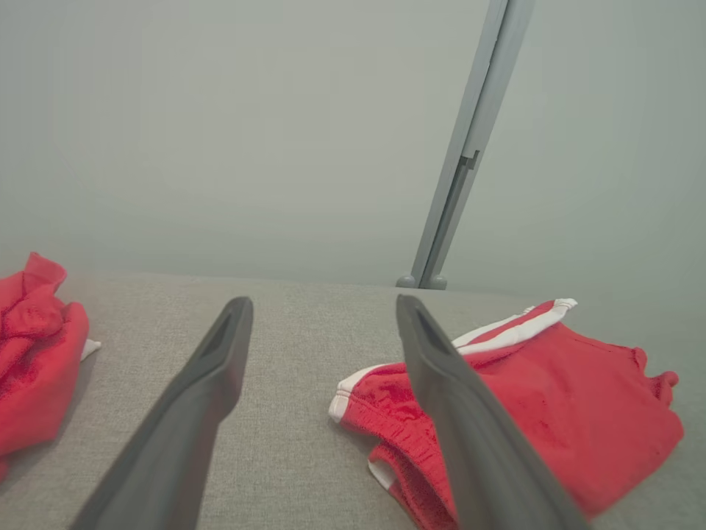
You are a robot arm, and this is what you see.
How far into the scene is the point at (546, 356), counting from the camera? (in cm) Tell me briefly. Answer: That's 32 centimetres.
Give me the direct distance from the point at (35, 422) to the point at (551, 292). (in cm) Tell me briefly. Answer: Just about 92 centimetres.
Compute the depth of the point at (457, 119) in camera coordinates. (in cm) Tell me briefly. Answer: Looks like 63 centimetres.
Please compute the straight-line distance between the point at (701, 332) and the point at (546, 356). (in cm) Tell me briefly. Answer: Around 35 centimetres, point to point.
the depth at the point at (35, 422)? (in cm) Tell me briefly. Answer: 18 centimetres from the camera.
